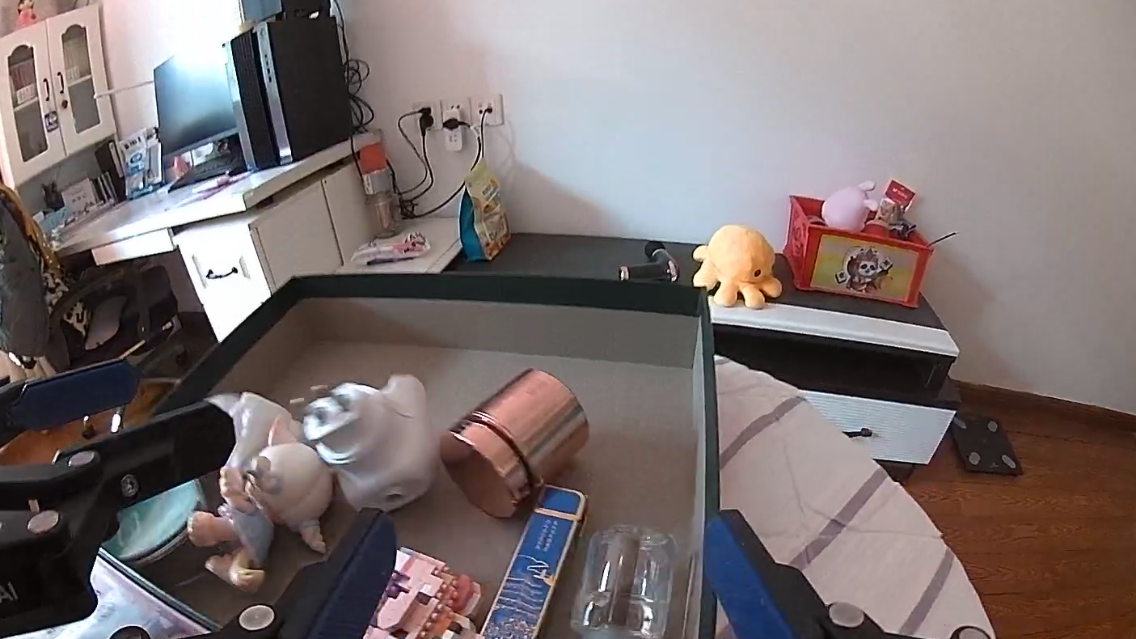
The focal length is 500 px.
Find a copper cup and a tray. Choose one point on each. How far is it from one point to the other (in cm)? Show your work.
Copper cup: at (531, 428), depth: about 20.0 cm
Tray: at (630, 348), depth: about 29.4 cm
Gap in the image plane: about 6.9 cm
Depth gap = 29.4 - 20.0 = 9.4 cm
Straight-line distance = sqrt(gap in the image plane^2 + depth gap^2) = sqrt(6.9^2 + 9.4^2) = 11.7 cm
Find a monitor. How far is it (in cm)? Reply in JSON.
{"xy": [194, 103], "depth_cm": 107.2}
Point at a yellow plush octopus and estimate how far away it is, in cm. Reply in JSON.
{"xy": [738, 256], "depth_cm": 92.4}
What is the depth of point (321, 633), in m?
0.068
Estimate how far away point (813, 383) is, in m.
0.926
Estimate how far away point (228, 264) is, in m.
0.928
